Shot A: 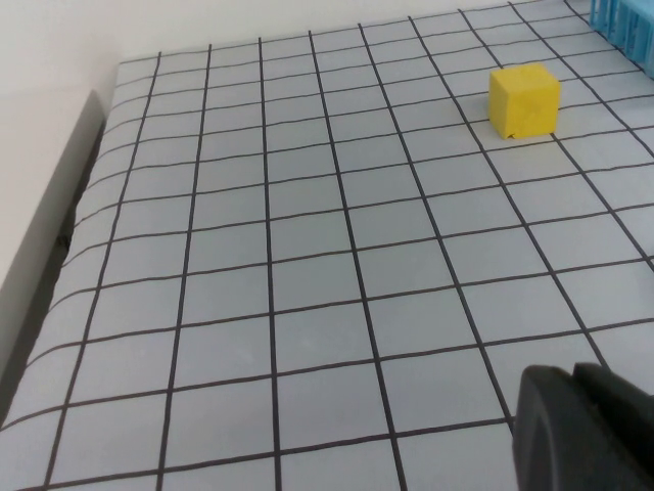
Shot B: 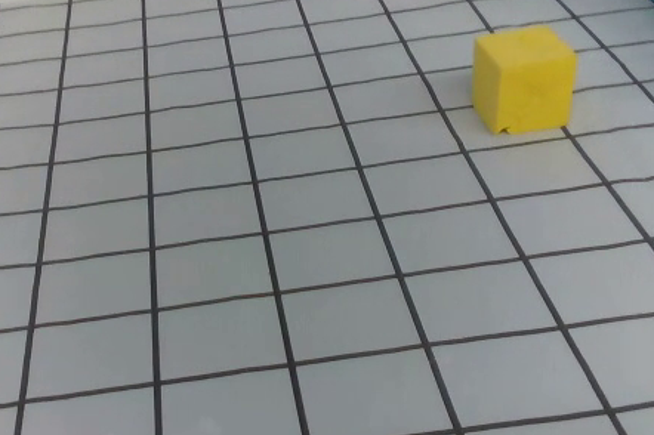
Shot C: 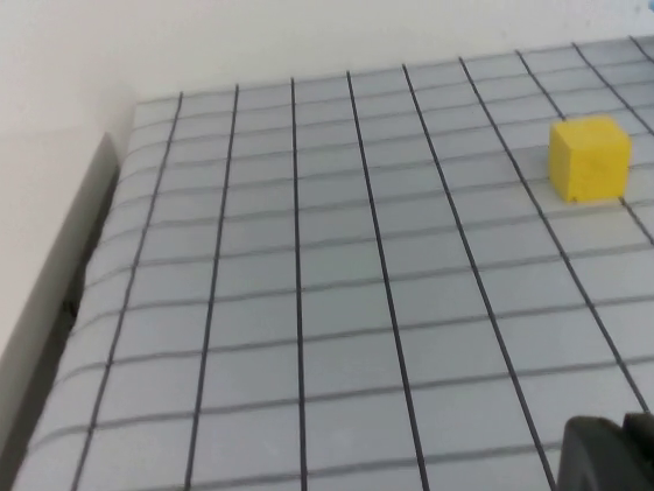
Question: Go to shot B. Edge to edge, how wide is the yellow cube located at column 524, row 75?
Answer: The physical width of the yellow cube located at column 524, row 75 comes out to 4.9 centimeters.

